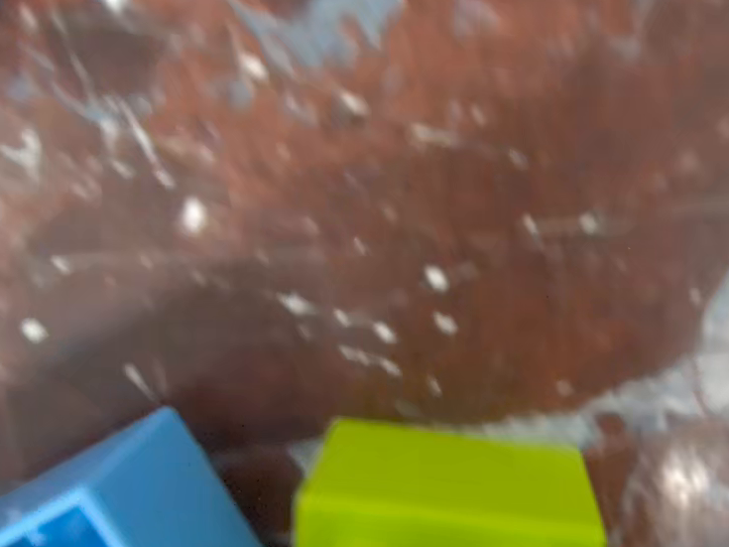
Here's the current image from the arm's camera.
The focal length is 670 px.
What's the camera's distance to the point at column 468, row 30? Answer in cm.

Approx. 7.5 cm.

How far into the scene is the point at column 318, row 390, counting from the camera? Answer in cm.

Approx. 8.7 cm.

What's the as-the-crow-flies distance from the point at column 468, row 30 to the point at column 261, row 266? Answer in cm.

Approx. 3.6 cm.

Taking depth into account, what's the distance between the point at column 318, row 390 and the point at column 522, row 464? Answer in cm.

Approx. 2.7 cm.

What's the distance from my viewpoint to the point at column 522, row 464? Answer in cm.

Approx. 7.8 cm.

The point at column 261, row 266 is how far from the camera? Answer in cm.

Approx. 8.5 cm.

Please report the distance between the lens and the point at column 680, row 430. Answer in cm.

Approx. 8.0 cm.

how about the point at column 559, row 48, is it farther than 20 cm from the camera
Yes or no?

No.

